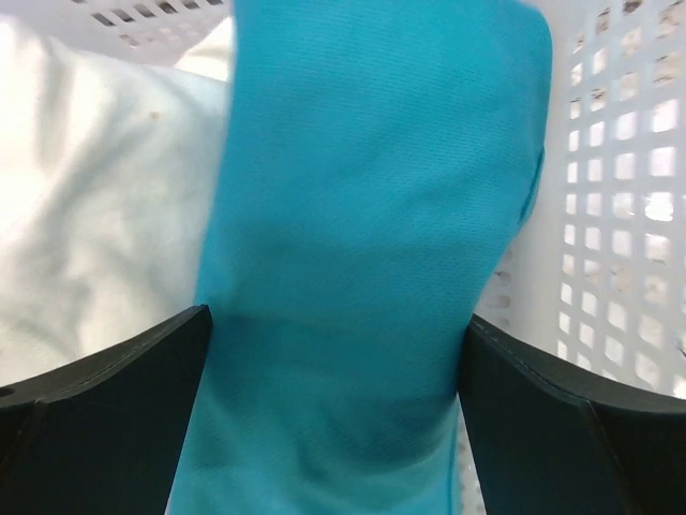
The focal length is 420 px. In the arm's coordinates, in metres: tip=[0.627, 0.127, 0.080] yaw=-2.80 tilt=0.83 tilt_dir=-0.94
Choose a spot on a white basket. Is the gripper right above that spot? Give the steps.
White basket: at (590, 284)
Spot straight below the gripper: (327, 315)
Gap right in the image ≈ 0.090 m
Gap up in the image ≈ 0.009 m
Image right, in the arm's axes = (cos(yaw), sin(yaw)) = (cos(-2.80), sin(-2.80)) = (-0.942, -0.335)
Image up, in the arm's axes = (-sin(yaw), cos(yaw)) = (0.335, -0.942)
Move = gap right * image right + gap up * image up = 0.090 * (-0.942, -0.335) + 0.009 * (0.335, -0.942) = (-0.082, -0.039) m
Target = tip + move = (0.627, 0.127) + (-0.082, -0.039) = (0.545, 0.088) m
Length of the move = sqrt((-0.082)^2 + (-0.039)^2) = 0.091 m
Lined up (within 0.02 m)? 0.091 >= 0.02, so no
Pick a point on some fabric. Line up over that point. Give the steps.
Fabric: at (379, 171)
Spot straight below the gripper: (327, 315)
Gap right in the image ≈ 0.022 m
Gap up in the image ≈ 0.047 m
Image right, in the arm's axes = (cos(yaw), sin(yaw)) = (cos(-2.80), sin(-2.80)) = (-0.942, -0.335)
Image up, in the arm's axes = (-sin(yaw), cos(yaw)) = (0.335, -0.942)
Move = gap right * image right + gap up * image up = 0.022 * (-0.942, -0.335) + 0.047 * (0.335, -0.942) = (-0.005, -0.052) m
Target = tip + move = (0.627, 0.127) + (-0.005, -0.052) = (0.622, 0.075) m
Length of the move = sqrt((-0.005)^2 + (-0.052)^2) = 0.052 m
Lined up before the move (within 0.02 m)? 0.052 >= 0.02, so no
